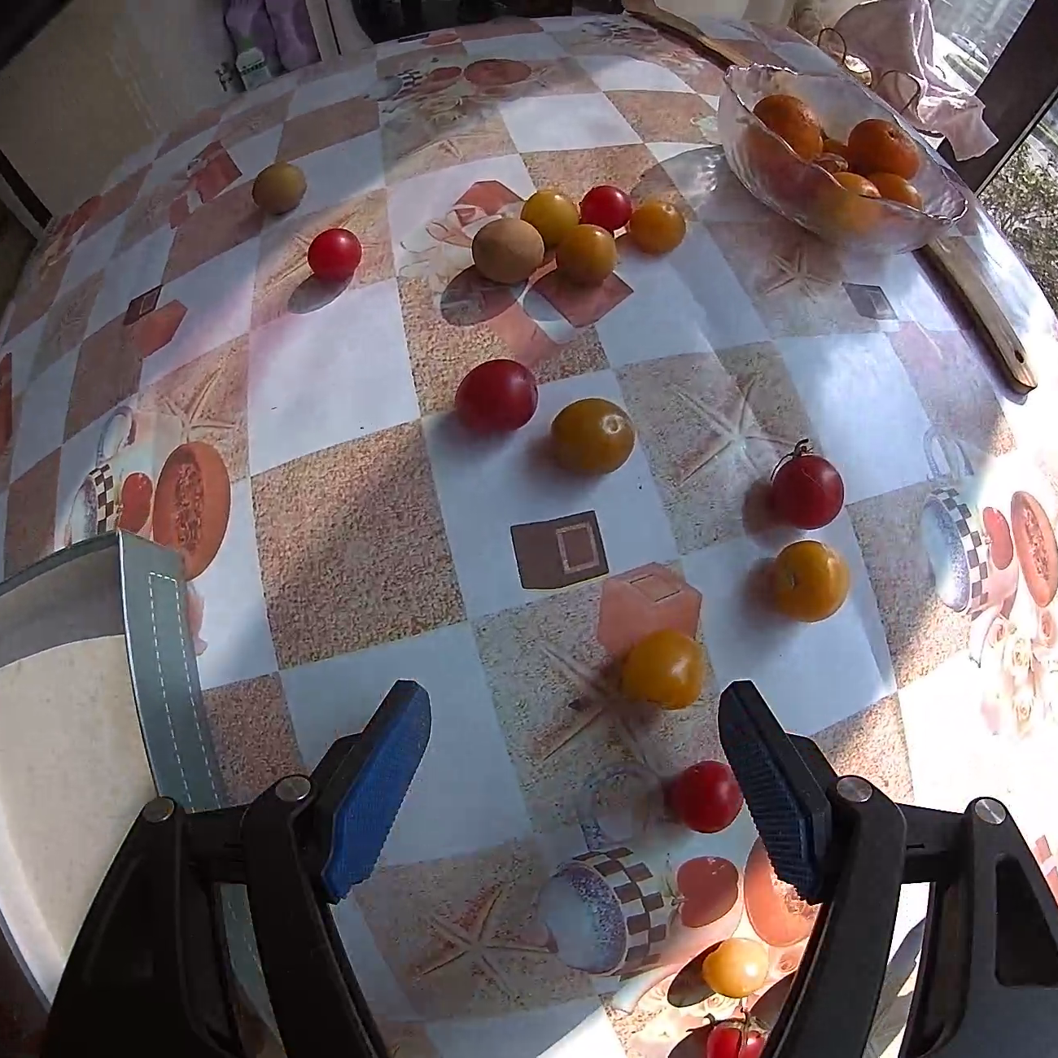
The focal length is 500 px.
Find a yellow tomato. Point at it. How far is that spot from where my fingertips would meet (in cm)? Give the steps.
Where the fingertips would meet: pixel (572, 686), depth ≈ 13.1 cm
Yellow tomato: pixel (662, 668), depth ≈ 12.4 cm
Forward = object depth − fingertip depth = 12.4 − 13.1 = -0.7 cm
Right of the fingertips ≈ 2.3 cm
Down from the fingertips ≈ -0.6 cm
Distance = √(forward² + right² + down²) = √((-0.7)² + 2.3² + (-0.6)²) = 2.5 cm
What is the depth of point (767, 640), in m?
0.143
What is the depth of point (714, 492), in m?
0.151
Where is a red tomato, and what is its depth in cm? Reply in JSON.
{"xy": [703, 796], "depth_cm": 11.9}
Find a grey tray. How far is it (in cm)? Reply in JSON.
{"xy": [162, 652], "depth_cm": 11.3}
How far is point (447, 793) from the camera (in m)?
0.130
